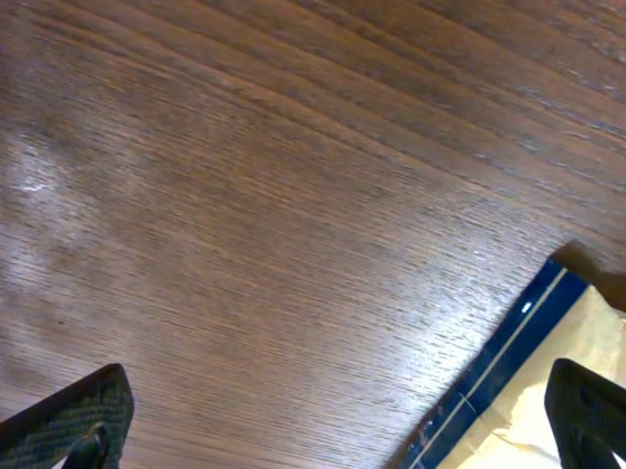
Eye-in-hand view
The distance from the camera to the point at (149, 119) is 10.9 cm.
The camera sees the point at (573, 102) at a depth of 9.6 cm.
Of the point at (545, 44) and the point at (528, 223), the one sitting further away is the point at (528, 223).
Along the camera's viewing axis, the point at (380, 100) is 10.1 cm out.
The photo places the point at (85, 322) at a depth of 15.0 cm.
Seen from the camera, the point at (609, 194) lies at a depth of 10.6 cm.
